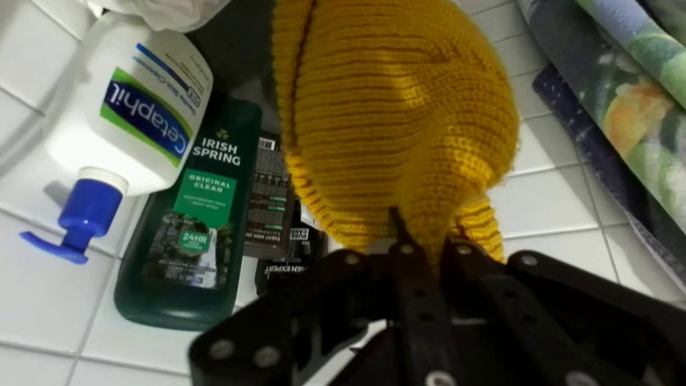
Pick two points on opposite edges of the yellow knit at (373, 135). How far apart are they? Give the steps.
Actual span ≈ 9.7 cm
Edge pixels: (281, 135), (518, 135)
Apparent span = 518 − 281 = 237 px
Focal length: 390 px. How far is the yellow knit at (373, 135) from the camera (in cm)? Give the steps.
Distance from the camera = focal length × actual span / apparent span = 390 × 9.7 / 237 = 16.0 cm
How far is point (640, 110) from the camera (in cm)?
31.8
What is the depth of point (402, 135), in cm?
15.9
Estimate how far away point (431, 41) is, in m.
0.157
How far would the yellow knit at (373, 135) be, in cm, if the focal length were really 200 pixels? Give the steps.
Distance from the camera = focal length × actual span / apparent span = 200 × 9.7 / 237 = 8.2 cm
